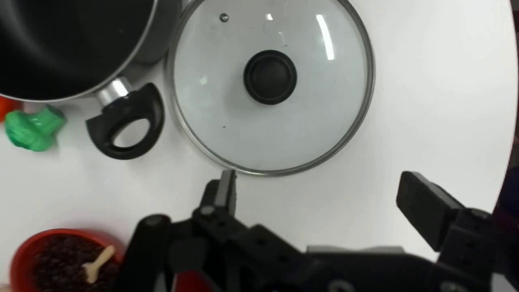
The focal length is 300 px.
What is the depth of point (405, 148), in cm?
37.3
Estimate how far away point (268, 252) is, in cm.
8.8
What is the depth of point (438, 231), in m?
0.128
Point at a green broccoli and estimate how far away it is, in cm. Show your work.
Position in the image: (31, 129)
Edge pixels: (33, 113), (38, 151)
Apparent size = sqrt((38 - 33)^2 + (151 - 113)^2) = 38 px
Real size ≈ 4.6 cm
Distance = focal length * real size / apparent size = 300 * 4.6 / 38 = 36.3 cm
